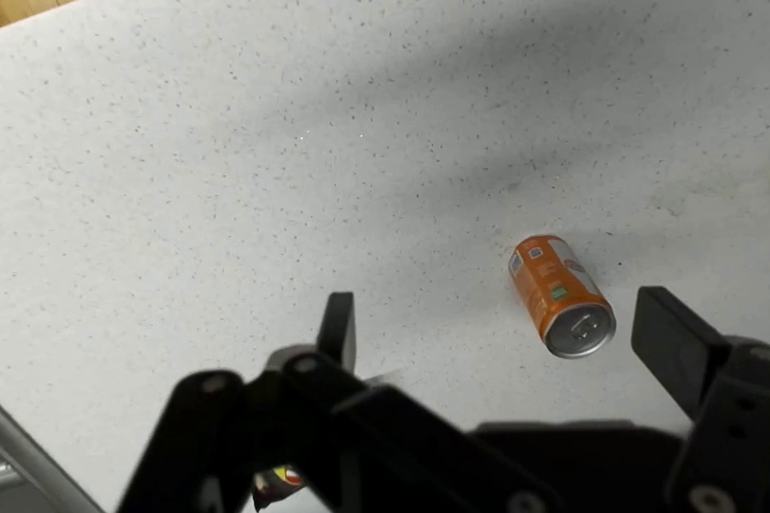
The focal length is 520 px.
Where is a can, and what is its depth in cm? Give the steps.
Position in the image: (555, 285)
Opposite edges: (521, 242), (594, 350)
Size in pixels = √((594 - 521)² + (350 - 242)²) = 130 px
True size ≈ 10.4 cm
Depth = focal length × true size / size in pixels = 520 × 10.4 / 130 = 41.6 cm
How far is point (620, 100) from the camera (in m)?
0.402
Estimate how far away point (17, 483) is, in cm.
66.5
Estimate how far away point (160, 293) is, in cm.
45.9
